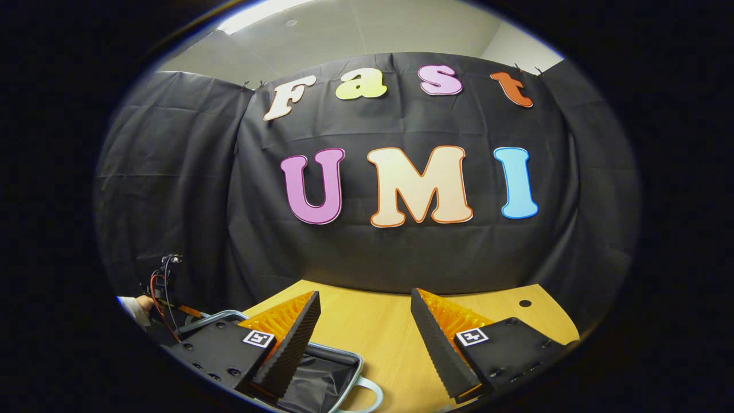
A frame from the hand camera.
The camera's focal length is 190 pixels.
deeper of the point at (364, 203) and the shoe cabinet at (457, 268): Can't see any shoe cabinet.
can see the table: Yes.
